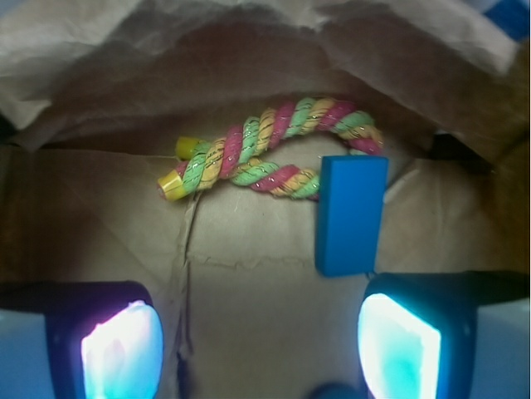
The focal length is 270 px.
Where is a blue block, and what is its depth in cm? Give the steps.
Location: (353, 180)
Edge pixels: (345, 275), (355, 157)
Size in the image = sqrt((355 - 345)**2 + (275 - 157)**2) = 118 px
Real size ~ 6.1 cm
Distance = focal length * real size / size in the image = 270 * 6.1 / 118 = 14.0 cm
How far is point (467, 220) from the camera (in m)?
0.156
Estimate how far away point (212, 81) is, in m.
0.134
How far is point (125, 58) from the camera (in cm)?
6.6
